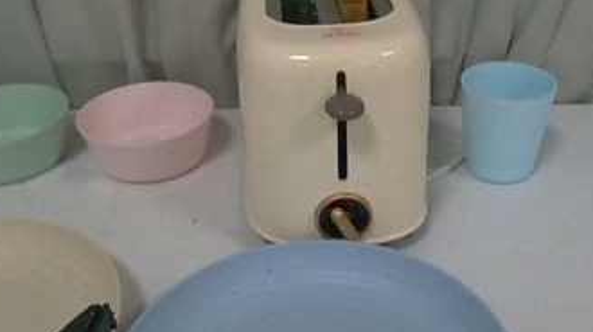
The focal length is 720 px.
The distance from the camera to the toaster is 44.9cm.
